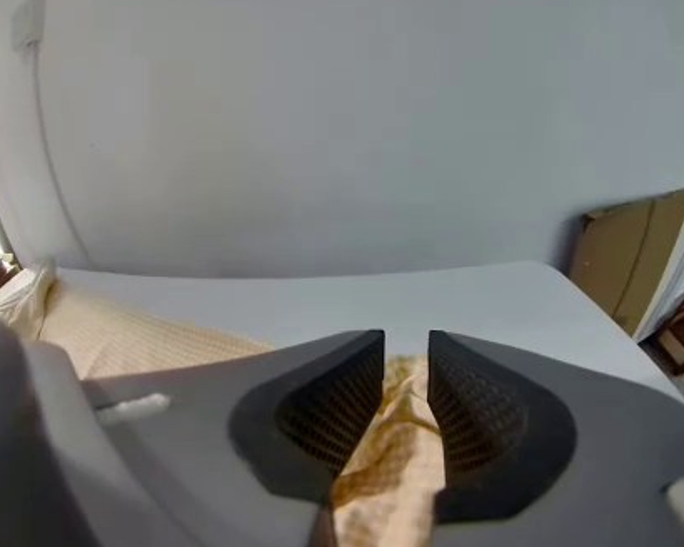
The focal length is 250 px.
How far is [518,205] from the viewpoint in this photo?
1.206 ft

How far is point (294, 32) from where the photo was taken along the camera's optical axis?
9.37 inches

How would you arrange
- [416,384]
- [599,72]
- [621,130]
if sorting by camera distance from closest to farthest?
[416,384] → [599,72] → [621,130]

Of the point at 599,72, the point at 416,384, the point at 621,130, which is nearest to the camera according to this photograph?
the point at 416,384

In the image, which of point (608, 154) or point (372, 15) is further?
point (608, 154)

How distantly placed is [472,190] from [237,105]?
0.382 m

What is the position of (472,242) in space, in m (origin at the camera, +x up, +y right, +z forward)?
(0.050, 0.235, 0.415)

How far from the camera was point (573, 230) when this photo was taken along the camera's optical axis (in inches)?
15.47

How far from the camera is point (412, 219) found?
39.1cm

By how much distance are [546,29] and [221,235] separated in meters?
0.628

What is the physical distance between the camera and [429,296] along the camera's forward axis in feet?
0.810

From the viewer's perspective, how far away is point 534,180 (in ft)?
1.103

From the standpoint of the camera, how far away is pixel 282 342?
0.232m

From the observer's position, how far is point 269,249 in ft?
1.424

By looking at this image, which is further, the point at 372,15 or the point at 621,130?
the point at 621,130

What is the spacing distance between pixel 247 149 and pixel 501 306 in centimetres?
37.7

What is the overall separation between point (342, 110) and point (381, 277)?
227 millimetres

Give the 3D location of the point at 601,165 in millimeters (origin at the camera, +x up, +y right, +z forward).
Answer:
(192, 511, 301)

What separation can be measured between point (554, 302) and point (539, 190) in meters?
0.282

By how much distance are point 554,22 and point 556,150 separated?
22.4cm

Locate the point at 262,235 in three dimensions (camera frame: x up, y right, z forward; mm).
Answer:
(58, -131, 420)

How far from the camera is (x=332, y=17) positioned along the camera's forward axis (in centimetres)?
22.2

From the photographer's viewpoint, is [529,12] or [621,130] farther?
[621,130]
